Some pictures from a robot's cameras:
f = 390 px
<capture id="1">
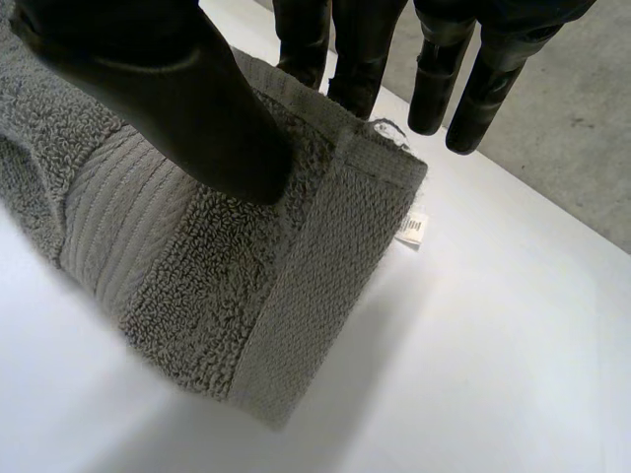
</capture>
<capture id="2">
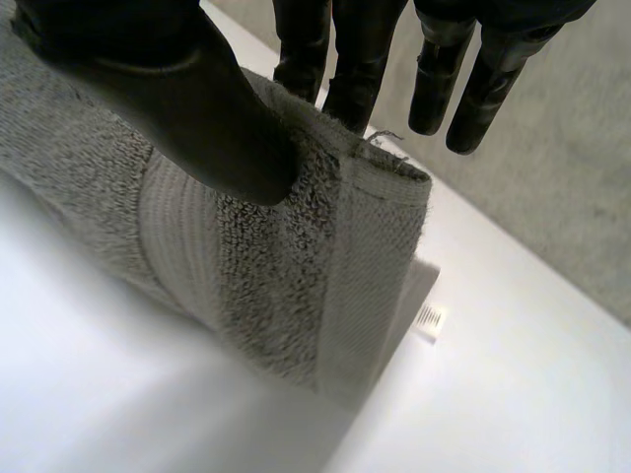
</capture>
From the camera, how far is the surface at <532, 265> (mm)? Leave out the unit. 574
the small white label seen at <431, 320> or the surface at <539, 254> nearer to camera small white label seen at <431, 320>
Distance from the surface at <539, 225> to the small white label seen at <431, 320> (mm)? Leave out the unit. 383
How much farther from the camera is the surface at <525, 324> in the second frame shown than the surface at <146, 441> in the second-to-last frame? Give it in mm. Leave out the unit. 274
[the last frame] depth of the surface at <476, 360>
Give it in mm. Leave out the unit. 329
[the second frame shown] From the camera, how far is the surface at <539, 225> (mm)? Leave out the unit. 612
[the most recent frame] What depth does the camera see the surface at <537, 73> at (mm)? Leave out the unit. 569
